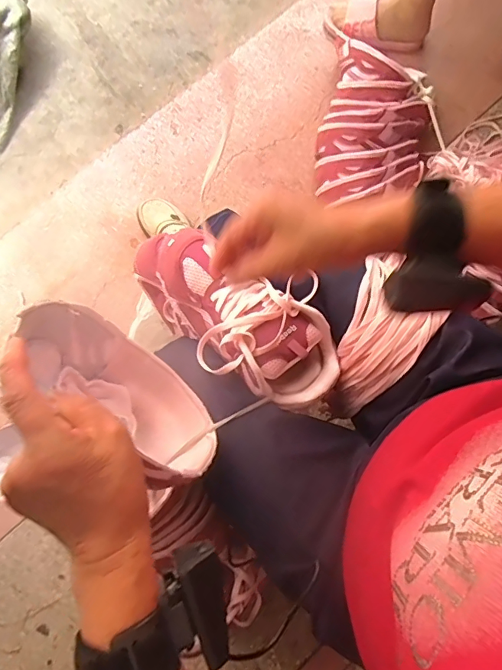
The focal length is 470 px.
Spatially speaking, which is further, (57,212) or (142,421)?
(57,212)

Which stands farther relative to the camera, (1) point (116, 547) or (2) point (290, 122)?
(2) point (290, 122)

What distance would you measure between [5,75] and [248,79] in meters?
0.61

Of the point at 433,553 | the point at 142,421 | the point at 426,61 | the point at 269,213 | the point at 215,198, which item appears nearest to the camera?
the point at 433,553

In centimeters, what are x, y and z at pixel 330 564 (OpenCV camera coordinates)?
(7.4, 21.3, 43.2)

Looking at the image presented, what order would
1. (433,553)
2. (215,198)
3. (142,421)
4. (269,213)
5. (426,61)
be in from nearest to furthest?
1. (433,553)
2. (269,213)
3. (142,421)
4. (215,198)
5. (426,61)

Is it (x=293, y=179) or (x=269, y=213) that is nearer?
(x=269, y=213)

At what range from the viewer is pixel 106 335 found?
1.421 ft

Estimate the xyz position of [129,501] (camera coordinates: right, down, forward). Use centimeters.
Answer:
(-6.9, 9.5, 26.6)

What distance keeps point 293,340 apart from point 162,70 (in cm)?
100.8

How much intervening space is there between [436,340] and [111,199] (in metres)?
0.82

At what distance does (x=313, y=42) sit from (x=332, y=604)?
1228 millimetres

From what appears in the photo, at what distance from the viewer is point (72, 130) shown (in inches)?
45.47

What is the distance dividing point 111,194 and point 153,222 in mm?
172

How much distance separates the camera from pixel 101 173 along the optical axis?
3.533 feet

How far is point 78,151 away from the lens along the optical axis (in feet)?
3.71

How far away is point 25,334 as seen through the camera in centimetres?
31.9

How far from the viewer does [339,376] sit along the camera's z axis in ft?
1.75

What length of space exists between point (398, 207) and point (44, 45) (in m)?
1.38

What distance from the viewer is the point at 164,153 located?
1.08 meters

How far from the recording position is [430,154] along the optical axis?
3.283 ft

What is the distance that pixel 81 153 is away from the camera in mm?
1127

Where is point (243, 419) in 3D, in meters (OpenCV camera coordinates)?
(-0.008, 0.088, 0.484)
